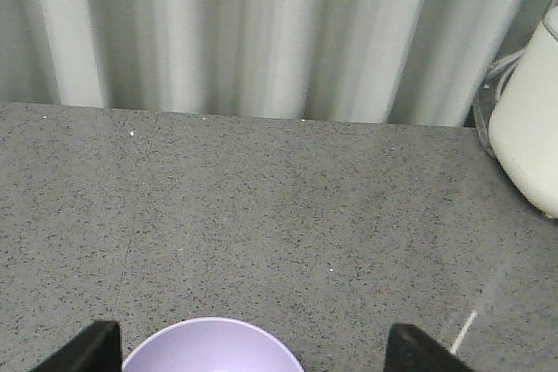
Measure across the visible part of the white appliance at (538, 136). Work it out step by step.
Physical span ~ 18.7 cm
Opposite edges: (538, 26), (538, 208)
Span in pixels = 208 - 26 = 182 px
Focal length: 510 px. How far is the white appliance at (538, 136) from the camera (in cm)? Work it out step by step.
Distance from the camera = focal length * physical span / span in pixels = 510 * 18.7 / 182 = 52.4 cm
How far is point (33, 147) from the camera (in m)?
0.594
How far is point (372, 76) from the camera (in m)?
0.654
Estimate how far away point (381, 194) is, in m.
0.580
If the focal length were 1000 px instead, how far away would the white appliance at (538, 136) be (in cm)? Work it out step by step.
Distance from the camera = focal length * physical span / span in pixels = 1000 * 18.7 / 182 = 102.7 cm
